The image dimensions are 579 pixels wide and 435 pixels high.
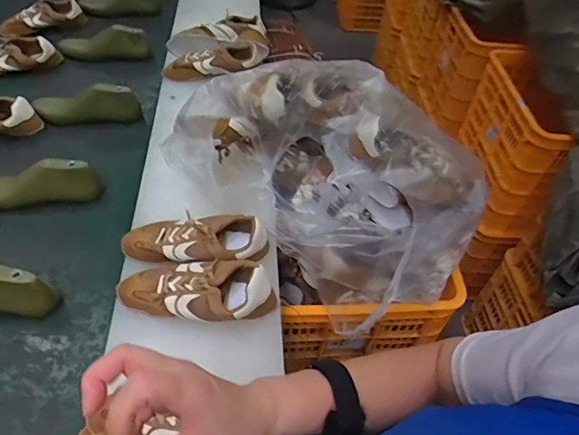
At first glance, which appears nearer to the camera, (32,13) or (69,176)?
(69,176)

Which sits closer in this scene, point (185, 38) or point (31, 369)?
point (31, 369)

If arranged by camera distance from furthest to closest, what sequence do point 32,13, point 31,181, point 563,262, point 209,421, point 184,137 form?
point 32,13
point 563,262
point 31,181
point 184,137
point 209,421

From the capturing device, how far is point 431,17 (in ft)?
6.40

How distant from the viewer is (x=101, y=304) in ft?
2.32

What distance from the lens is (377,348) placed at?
94.8 cm

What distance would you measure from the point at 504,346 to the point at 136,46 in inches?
45.97

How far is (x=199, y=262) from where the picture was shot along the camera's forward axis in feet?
2.15

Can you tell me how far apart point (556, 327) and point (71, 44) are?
49.90 inches

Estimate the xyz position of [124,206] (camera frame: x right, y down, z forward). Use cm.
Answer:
(-31.8, -2.0, 85.4)

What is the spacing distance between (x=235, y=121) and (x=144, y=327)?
0.37m

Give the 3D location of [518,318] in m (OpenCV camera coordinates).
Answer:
(0.654, 0.289, 1.262)

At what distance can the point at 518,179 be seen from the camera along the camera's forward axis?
3.996 feet

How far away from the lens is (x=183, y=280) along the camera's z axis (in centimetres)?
64.4

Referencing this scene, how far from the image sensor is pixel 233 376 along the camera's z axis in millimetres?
622

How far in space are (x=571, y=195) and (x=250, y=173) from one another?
2.354 feet

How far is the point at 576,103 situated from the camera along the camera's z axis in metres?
1.08

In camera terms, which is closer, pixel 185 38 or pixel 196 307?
pixel 196 307

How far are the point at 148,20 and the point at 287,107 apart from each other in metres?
0.88

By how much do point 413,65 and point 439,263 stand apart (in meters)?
1.67

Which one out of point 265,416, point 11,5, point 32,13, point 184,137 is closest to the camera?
point 265,416

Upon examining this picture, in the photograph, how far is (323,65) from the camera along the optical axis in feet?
2.56

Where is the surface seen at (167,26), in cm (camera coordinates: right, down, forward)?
(-37.7, -59.0, 137.0)
